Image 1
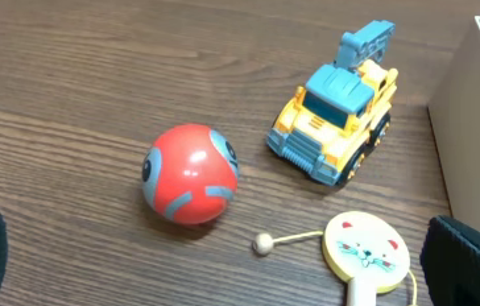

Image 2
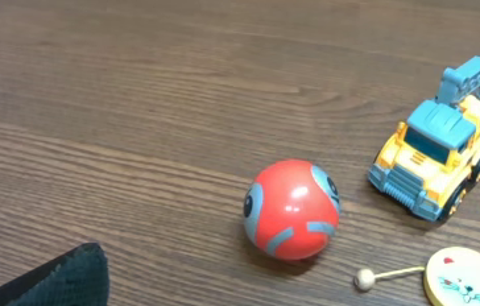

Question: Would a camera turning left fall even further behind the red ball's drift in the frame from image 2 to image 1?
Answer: no

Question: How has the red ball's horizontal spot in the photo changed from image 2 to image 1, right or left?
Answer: left

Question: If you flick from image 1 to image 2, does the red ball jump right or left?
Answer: right

